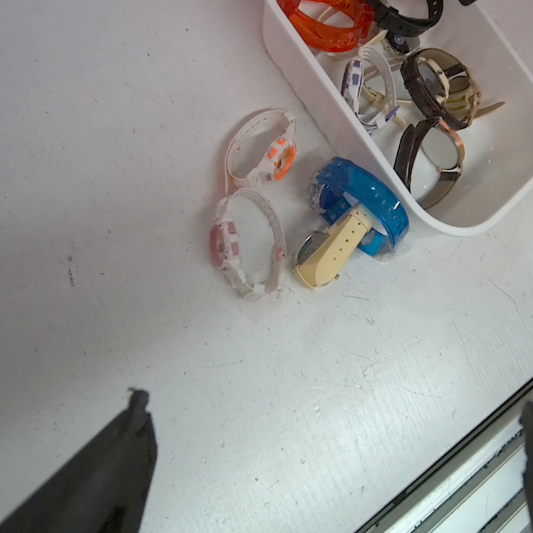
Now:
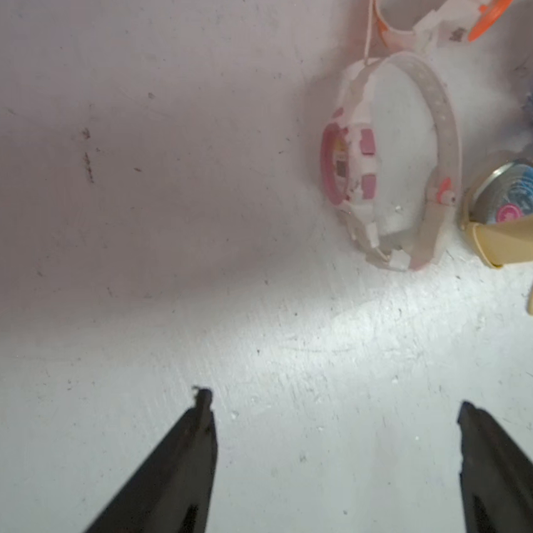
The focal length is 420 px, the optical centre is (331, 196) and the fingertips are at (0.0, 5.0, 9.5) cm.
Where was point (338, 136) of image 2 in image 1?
[217, 230]
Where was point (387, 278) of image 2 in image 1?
[258, 311]
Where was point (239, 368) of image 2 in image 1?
[173, 387]
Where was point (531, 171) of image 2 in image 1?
[322, 236]
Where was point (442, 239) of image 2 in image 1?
[281, 277]
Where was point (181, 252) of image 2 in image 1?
[130, 318]
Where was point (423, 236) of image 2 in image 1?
[273, 279]
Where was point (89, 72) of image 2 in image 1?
[72, 224]
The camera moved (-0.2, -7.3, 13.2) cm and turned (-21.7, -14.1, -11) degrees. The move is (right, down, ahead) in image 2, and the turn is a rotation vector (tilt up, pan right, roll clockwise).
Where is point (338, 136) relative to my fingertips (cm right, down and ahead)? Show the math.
In image 1: (217, 230)
Lens distortion: small, but non-square pixels can throw off triangulation
Depth by eye: about 14.0 cm
Right of the camera = (x - centre x) * depth / focal length = (338 - 331) * 14.0 / 420 = 0.2 cm
Down from the camera = (y - centre y) * depth / focal length = (136 - 196) * 14.0 / 420 = -2.0 cm
Offset = (right, down, depth) - fingertips = (0.2, -2.0, 14.0) - (0.0, 5.0, 9.5) = (0.2, -7.0, 4.5) cm
Is that point where the fingertips would close? no
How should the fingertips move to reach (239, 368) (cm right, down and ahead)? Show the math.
In image 1: (173, 387)
Lens distortion: small
Without the rotation = (173, 387) rotated by (21.7, 14.1, 11) degrees = (277, 191)
Shift in y = 191 - 368 = -177 px
Pixels from centre = 191 - 196 = -5 px
Depth = (focal length * move down - pixels from centre * move ahead) / shift = (420 * (-7.3) - (-5) * 13.2) / (-177) = (-3066 - (-66)) / (-177) = -3000 / (-177) = 16.9 cm
Right of the camera: about -3.7 cm
Down from the camera: about 6.5 cm
Offset = (right, down, depth) - fingertips = (-3.7, 6.5, 16.9) - (0.0, 5.0, 9.5) = (-3.7, 1.5, 7.4) cm
Is that point where the fingertips would close? no
